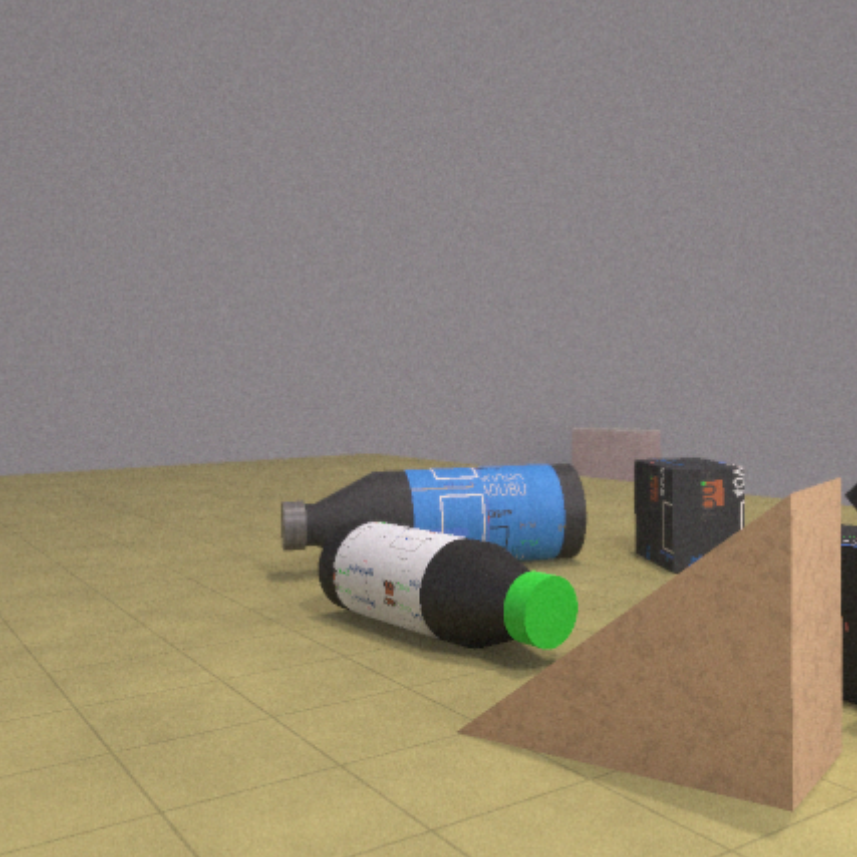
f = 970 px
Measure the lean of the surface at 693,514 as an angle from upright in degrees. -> approximately 0°
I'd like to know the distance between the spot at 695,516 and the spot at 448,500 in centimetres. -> approximately 15.1 cm
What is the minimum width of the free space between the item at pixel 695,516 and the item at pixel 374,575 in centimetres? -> approximately 16.4 cm
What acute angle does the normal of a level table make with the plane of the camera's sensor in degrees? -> approximately 3°
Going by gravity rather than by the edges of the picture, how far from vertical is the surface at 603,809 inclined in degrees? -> approximately 90°
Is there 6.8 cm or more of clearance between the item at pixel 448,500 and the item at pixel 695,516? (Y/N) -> N
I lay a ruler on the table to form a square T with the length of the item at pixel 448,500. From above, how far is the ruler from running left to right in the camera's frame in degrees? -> approximately 77°
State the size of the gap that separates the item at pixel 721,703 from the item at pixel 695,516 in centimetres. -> approximately 23.8 cm
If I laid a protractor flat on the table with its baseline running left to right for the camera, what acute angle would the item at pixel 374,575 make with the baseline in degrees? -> approximately 54°
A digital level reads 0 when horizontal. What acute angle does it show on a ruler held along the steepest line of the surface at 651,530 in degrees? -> approximately 90°
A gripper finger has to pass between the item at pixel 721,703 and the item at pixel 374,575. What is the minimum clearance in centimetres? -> approximately 2.5 cm
